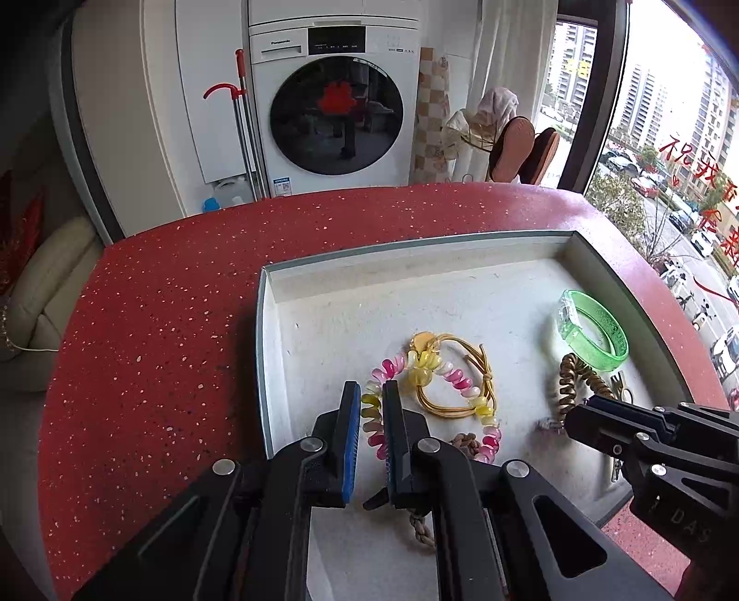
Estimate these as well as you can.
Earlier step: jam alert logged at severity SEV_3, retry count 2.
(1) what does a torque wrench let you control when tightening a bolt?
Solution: How much torque is applied.
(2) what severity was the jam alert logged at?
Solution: The jam alert was logged at SEV_3.
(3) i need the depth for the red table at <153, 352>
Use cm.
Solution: Somewhere near 16.9cm.
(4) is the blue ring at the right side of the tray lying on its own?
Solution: That ring is green, not blue.
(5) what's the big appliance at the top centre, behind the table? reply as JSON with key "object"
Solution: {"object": "washing machine"}
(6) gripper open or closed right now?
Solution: Open, slightly.
